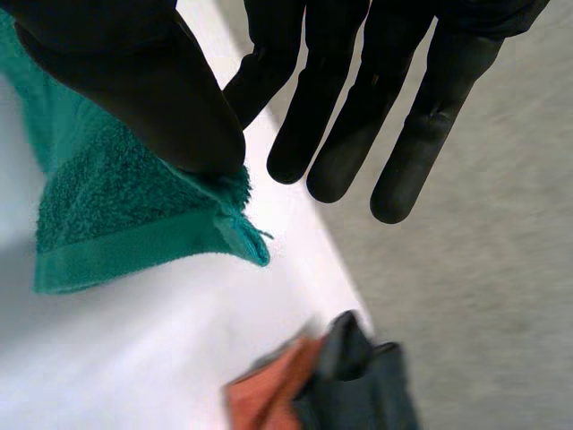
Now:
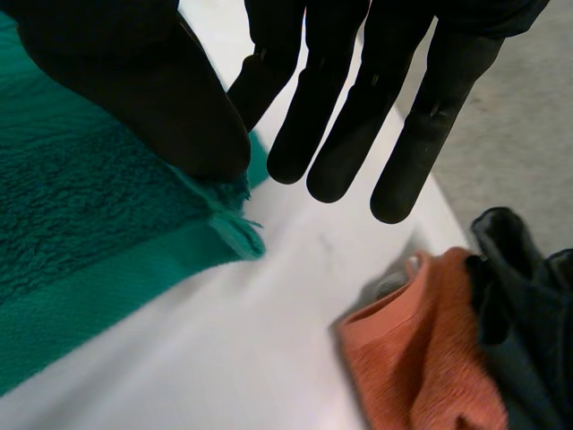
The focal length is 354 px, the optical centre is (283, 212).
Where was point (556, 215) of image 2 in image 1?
[430, 307]
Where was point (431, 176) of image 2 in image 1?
[344, 268]
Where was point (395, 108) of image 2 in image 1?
[317, 215]
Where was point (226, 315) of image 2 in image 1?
[153, 376]
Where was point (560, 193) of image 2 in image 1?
[431, 291]
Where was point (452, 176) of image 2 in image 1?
[359, 269]
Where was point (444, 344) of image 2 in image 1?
[282, 401]
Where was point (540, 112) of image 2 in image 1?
[415, 231]
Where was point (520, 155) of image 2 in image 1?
[404, 260]
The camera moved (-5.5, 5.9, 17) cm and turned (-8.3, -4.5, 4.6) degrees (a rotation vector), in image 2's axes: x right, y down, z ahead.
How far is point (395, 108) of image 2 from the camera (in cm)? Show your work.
Match in image 1: (317, 215)
Lens distortion: small
Without the rotation = (317, 215) rotated by (8.3, 4.5, -4.6) degrees = (344, 159)
Parallax in x = 344 - 395 = -51 px
Pixels from centre = 344 - 283 = 61 px
Depth = (focal length * move right - pixels from centre * move ahead) / parallax = (354 * (-5.5) - 61 * 17) / (-51) = (-1947 - 1037) / (-51) = -2984 / (-51) = 58.5 cm
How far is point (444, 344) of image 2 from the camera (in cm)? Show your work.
Match in image 1: (282, 401)
Lens distortion: small
Without the rotation = (282, 401) rotated by (8.3, 4.5, -4.6) degrees = (321, 339)
Parallax in x = 321 - 444 = -123 px
Pixels from centre = 321 - 283 = 38 px
Depth = (focal length * move right - pixels from centre * move ahead) / parallax = (354 * (-5.5) - 38 * 17) / (-123) = (-1947 - 646) / (-123) = -2593 / (-123) = 21.1 cm
